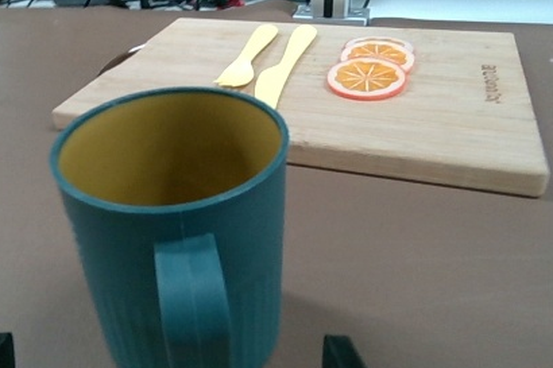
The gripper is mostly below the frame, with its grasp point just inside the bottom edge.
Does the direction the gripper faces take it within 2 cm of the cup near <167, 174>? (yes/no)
no
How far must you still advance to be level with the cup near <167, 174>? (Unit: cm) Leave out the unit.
7.2
